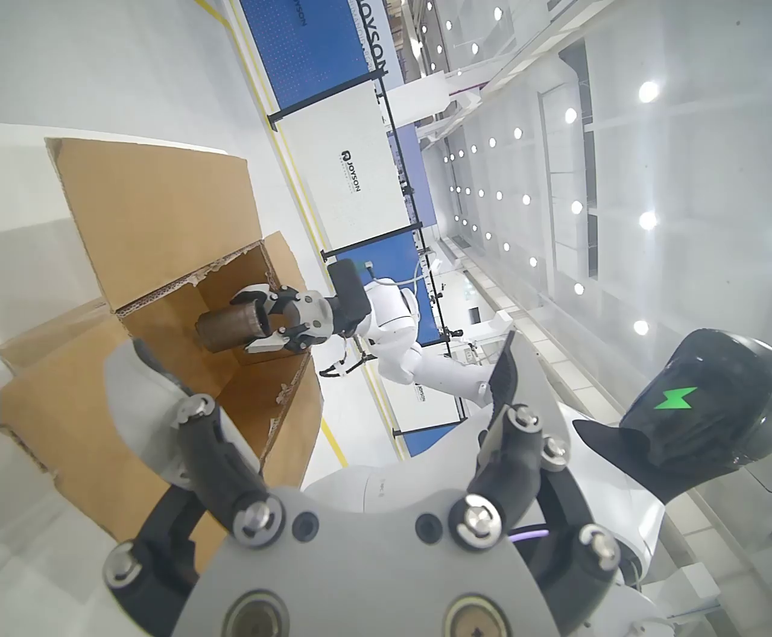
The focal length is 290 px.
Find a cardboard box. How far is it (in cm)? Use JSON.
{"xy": [167, 222], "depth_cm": 25.8}
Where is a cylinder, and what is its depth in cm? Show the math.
Position in the image: (234, 326)
Endpoints: (199, 335), (266, 317)
Size in the image = sqrt((266 - 199)**2 + (335 - 317)**2) = 69 px
True size ~ 8.4 cm
Depth = focal length * true size / size in the image = 290 * 8.4 / 69 = 35.3 cm
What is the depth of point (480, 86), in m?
5.793
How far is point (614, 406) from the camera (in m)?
4.920
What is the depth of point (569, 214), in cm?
527.2
